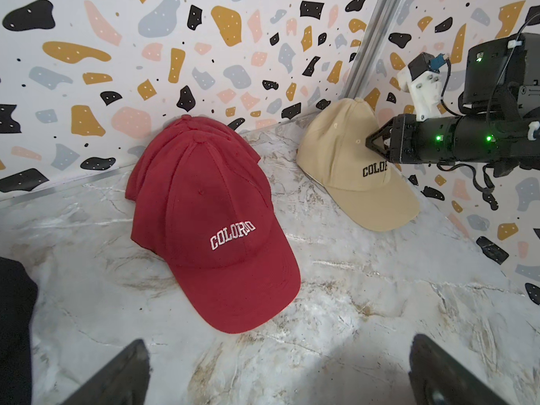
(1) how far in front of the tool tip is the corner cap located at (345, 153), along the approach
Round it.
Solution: Around 39 cm to go.
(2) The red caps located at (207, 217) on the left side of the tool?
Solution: yep
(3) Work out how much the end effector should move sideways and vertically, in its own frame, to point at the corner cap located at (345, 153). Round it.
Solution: Move 12 cm right and 5 cm down.
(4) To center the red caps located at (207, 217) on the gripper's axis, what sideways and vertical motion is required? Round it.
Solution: Go 8 cm left and 7 cm down.
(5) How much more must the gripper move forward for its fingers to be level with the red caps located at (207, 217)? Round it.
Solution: Approx. 21 cm.
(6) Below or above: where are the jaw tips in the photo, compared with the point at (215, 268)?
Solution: The jaw tips appear below the point at (215, 268) in the photo.
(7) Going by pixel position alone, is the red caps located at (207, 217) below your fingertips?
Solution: Nope.
